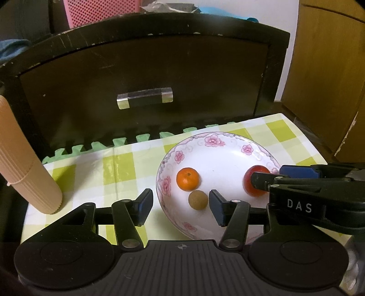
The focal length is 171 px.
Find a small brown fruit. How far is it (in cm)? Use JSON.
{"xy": [198, 200], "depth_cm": 21.2}
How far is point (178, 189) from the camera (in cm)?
23.5
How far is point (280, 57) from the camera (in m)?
0.26
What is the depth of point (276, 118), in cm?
35.2
